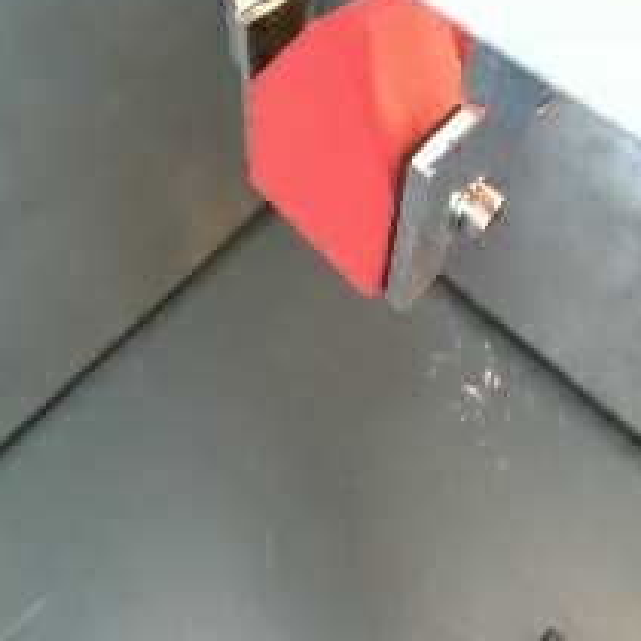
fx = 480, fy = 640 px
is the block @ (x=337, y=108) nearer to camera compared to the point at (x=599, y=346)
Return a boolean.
true
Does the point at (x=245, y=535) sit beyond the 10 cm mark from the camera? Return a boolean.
true
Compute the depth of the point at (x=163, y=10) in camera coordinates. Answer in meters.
about 0.297 m
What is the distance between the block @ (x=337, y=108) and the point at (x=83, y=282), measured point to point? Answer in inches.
about 8.4 in
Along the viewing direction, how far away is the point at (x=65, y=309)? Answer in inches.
about 10.8 in
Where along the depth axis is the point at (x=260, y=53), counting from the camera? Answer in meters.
about 0.144 m
